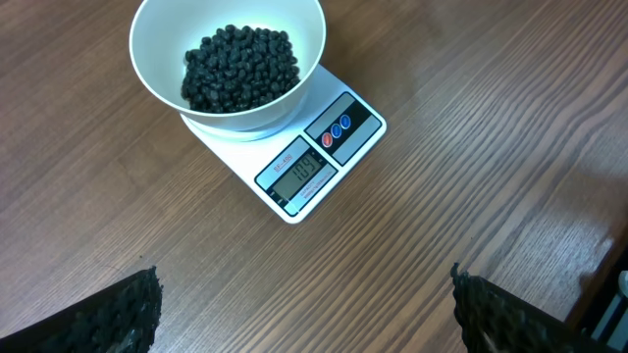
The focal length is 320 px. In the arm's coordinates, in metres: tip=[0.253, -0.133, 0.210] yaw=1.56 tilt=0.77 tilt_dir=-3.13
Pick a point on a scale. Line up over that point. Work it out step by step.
Scale: pixel (316, 158)
Spot straight below the gripper: (317, 283)
Gap right in the image ≈ -0.002 m
Gap up in the image ≈ 0.123 m
Image right, in the arm's axes = (cos(yaw), sin(yaw)) = (cos(1.56), sin(1.56)) = (0.011, 1.000)
Image up, in the arm's axes = (-sin(yaw), cos(yaw)) = (-1.000, 0.011)
Move = gap right * image right + gap up * image up = -0.002 * (0.011, 1.000) + 0.123 * (-1.000, 0.011) = (-0.123, -0.001) m
New position = tip + move = (0.253, -0.133) + (-0.123, -0.001) = (0.130, -0.134) m
Length of the move = sqrt((-0.123)^2 + (-0.001)^2) = 0.123 m
Lined up to begin with (within 0.02 m)? 0.123 >= 0.02, so no
